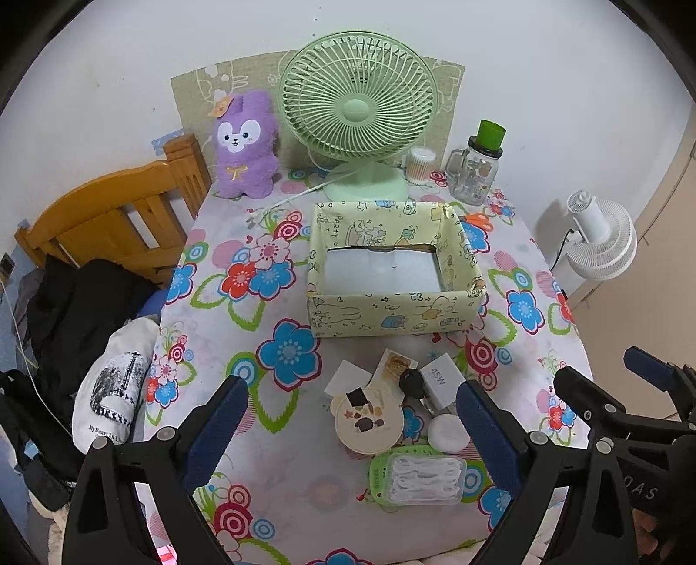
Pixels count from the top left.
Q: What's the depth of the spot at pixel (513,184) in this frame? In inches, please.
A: 24.4 inches.
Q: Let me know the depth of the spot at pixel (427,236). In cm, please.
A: 38.9 centimetres.
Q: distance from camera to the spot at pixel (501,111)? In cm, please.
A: 43.0 centimetres.
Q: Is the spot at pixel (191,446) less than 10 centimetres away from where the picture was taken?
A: Yes.
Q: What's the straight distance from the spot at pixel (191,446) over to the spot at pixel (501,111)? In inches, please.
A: 29.0 inches.
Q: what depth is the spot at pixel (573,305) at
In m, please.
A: 1.120 metres.
